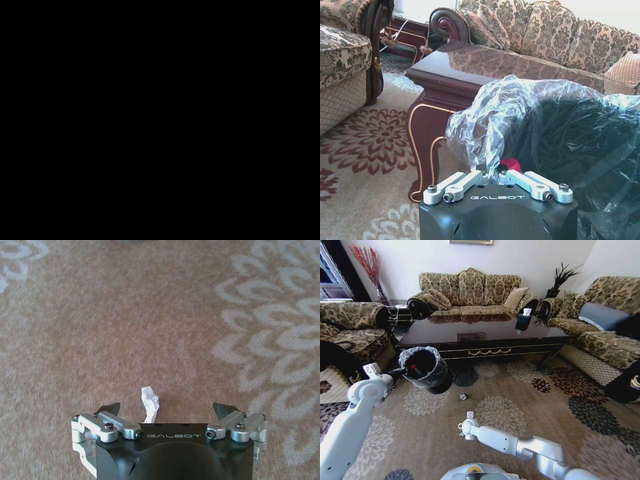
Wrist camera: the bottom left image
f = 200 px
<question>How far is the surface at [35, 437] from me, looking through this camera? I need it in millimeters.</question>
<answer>229</answer>
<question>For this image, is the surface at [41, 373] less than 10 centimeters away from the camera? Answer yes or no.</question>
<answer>no</answer>
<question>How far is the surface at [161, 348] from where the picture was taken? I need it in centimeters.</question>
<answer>27.1</answer>
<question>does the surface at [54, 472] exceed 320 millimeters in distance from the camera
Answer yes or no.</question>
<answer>no</answer>
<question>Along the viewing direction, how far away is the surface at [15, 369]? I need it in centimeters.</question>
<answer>26.7</answer>
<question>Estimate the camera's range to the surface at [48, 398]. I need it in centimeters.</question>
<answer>24.8</answer>
